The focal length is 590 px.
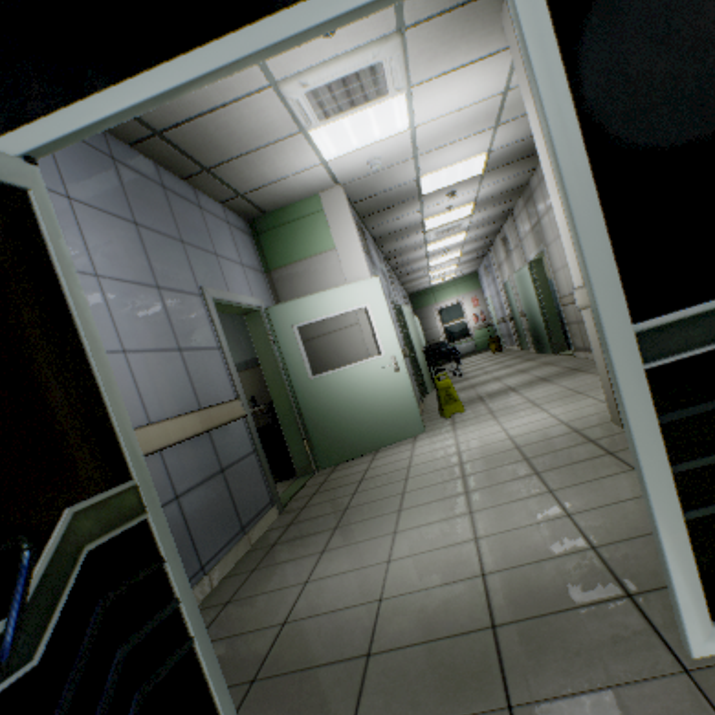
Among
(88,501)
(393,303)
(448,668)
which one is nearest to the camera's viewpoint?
(88,501)

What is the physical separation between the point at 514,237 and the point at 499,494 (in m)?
11.4

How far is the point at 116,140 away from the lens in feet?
15.4

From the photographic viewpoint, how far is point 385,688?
1907 mm

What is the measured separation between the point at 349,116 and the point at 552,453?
357cm

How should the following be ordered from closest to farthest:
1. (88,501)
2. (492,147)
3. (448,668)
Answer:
1. (88,501)
2. (448,668)
3. (492,147)

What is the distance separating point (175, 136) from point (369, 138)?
2210 mm

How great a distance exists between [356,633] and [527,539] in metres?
1.01

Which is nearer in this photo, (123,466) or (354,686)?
(123,466)

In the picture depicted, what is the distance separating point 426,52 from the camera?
5030 mm

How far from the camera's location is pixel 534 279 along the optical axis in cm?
1293

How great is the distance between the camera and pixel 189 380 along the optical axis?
4.47 m

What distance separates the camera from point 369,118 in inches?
234

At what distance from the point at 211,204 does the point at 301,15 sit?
16.7ft

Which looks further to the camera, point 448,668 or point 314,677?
point 314,677

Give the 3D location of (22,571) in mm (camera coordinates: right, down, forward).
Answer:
(-715, 458, 1198)

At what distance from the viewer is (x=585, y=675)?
1.66 meters

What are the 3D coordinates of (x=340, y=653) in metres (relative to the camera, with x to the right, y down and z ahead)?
(-0.07, 1.21, 2.26)

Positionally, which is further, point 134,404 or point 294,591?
point 134,404

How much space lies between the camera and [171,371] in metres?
4.23

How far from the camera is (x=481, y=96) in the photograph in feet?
20.8

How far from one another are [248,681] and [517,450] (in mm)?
3260

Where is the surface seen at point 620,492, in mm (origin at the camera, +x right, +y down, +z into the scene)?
(1433, 746, 3142)
